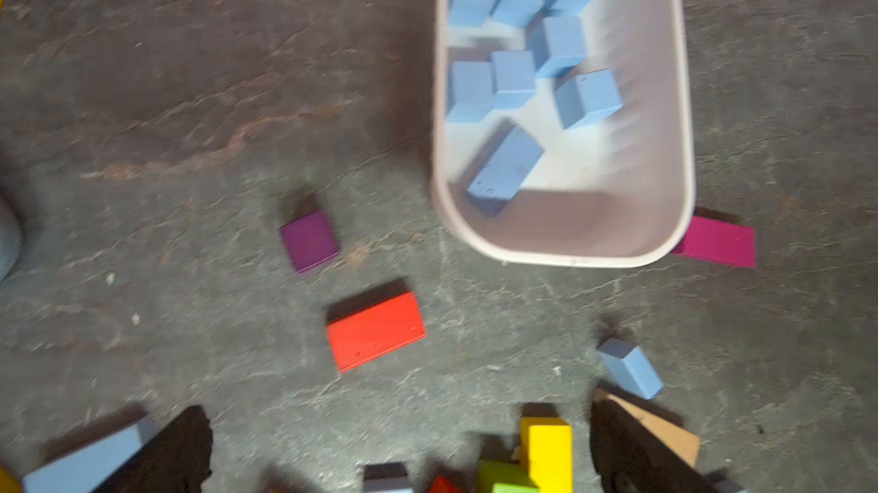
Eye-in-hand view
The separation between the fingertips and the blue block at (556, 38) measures 0.269 m.
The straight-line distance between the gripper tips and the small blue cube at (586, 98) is 0.254 m.
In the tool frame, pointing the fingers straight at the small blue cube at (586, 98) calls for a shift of 0.133 m right and 0.027 m up.
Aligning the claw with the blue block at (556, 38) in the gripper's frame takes 0.112 m right and 0.062 m up.
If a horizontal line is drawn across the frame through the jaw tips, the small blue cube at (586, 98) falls above it.
